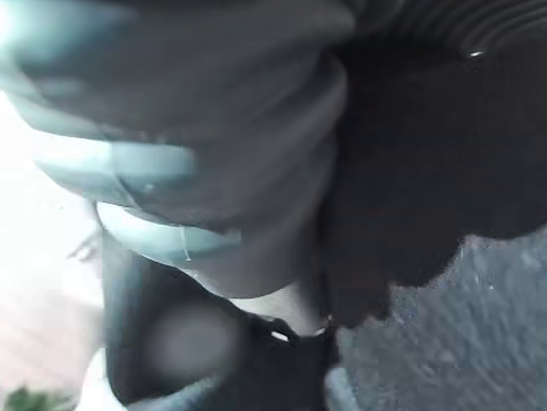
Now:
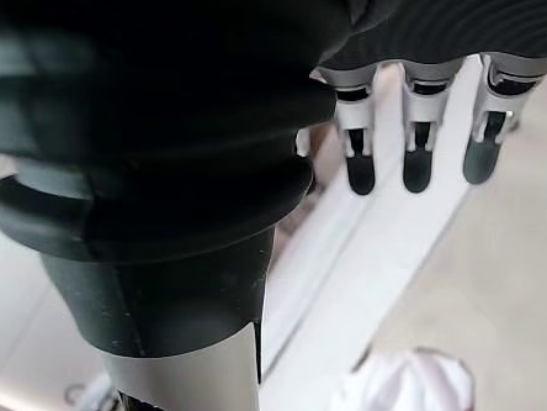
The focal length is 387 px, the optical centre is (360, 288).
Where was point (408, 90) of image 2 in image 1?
moved
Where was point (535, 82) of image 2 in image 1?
moved
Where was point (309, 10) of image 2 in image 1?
on the gripper
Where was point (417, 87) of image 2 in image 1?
moved
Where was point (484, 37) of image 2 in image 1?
on the gripper
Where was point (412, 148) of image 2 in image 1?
moved
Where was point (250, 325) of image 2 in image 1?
on the gripper
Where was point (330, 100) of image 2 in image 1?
on the gripper
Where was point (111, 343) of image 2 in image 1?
on the gripper
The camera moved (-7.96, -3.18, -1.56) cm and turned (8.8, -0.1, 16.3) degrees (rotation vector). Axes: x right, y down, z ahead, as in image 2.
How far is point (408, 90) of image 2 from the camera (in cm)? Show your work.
Same point in image 1: it moved, so can't triangulate
Estimated depth ≈ 13.4 cm
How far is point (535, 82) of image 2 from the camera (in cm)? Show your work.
Same point in image 1: it moved, so can't triangulate
Estimated depth ≈ 11.1 cm
